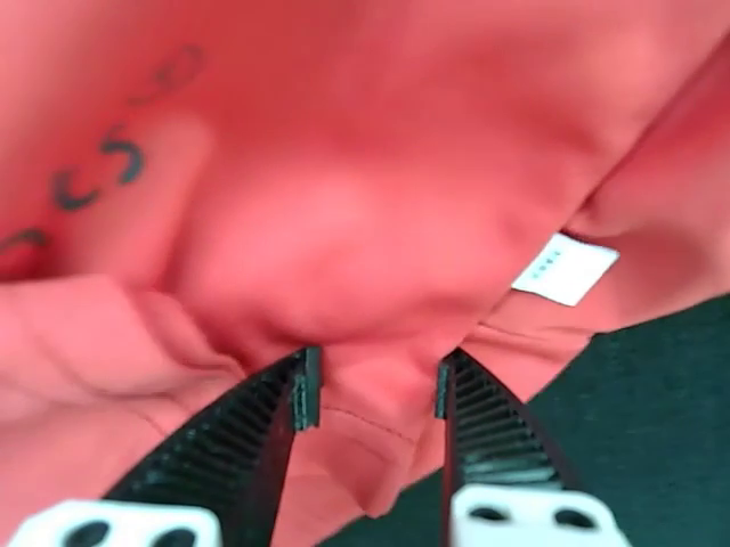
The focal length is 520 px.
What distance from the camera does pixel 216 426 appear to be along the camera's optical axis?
94mm

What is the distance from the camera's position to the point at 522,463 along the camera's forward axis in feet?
0.278

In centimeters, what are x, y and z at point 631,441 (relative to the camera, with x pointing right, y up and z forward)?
(8.1, -5.1, 15.1)

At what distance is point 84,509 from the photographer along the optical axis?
0.072m

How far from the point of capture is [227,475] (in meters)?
0.085

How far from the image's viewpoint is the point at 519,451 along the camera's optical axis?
0.087 metres

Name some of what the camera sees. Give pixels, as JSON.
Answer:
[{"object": "white tag", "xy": [565, 270]}, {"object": "red shirt", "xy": [343, 171]}]

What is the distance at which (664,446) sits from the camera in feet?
0.500

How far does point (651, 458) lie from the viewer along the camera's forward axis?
154mm

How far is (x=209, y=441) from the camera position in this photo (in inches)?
3.57
